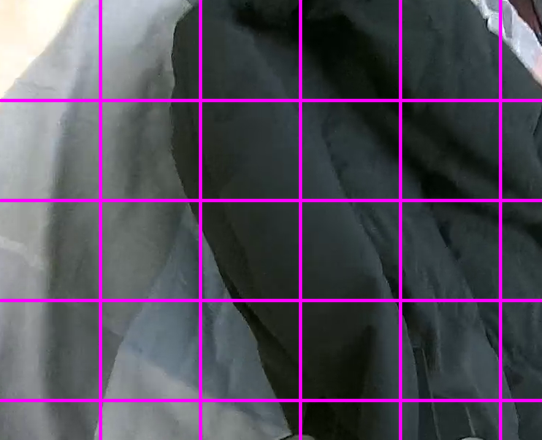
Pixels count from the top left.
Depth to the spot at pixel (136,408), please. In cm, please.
24.5

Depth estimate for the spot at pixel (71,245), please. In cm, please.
25.2

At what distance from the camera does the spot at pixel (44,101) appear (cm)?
26.2

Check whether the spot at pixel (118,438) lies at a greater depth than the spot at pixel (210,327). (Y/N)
N

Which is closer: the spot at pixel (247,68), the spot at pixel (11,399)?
spot at pixel (247,68)

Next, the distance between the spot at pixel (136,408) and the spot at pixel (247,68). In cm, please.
19.6

